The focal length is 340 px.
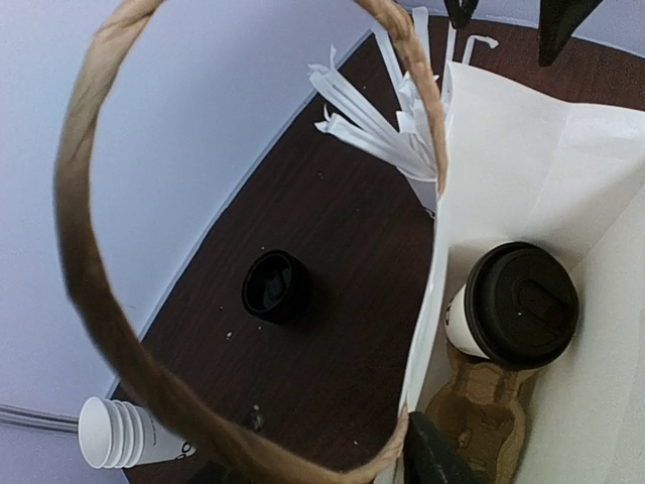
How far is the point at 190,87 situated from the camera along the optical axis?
18.45 inches

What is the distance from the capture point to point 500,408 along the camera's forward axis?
28.0cm

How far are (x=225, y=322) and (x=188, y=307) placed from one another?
93mm

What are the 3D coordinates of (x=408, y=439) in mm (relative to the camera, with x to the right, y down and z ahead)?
(21, 52, 83)

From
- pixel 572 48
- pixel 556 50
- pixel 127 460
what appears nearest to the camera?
pixel 556 50

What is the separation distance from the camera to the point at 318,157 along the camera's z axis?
53.5 cm

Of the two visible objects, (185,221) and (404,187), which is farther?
(185,221)

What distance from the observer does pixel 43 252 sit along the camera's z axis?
0.389m

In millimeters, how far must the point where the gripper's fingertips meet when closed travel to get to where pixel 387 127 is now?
289

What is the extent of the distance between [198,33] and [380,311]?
494 mm

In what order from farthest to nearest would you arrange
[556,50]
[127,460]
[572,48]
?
[572,48] → [127,460] → [556,50]

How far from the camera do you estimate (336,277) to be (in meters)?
0.431

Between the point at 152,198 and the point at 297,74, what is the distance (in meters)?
0.361

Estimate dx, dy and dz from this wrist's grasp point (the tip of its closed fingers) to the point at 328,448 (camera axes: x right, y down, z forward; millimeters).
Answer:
(-5, 170, 250)

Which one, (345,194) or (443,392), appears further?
(345,194)

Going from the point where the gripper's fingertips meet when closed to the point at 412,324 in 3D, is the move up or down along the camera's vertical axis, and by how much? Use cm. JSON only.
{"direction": "down", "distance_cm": 2.7}

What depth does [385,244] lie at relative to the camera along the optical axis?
0.421 m

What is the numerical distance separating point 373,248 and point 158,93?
39.7 cm

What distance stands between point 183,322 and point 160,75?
0.396m

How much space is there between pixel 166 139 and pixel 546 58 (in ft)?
1.682

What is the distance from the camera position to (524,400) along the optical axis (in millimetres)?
277

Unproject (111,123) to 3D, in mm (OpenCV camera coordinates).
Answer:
(-322, -188, 401)

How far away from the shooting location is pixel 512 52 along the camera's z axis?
46.0cm

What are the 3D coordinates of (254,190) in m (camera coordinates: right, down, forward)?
(-0.133, -0.108, 0.571)

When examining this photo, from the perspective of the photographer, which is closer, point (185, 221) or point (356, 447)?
point (356, 447)

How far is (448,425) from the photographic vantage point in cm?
30.0

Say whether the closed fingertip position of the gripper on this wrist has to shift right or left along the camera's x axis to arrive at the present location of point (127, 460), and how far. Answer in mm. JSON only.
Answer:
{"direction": "left", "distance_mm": 245}
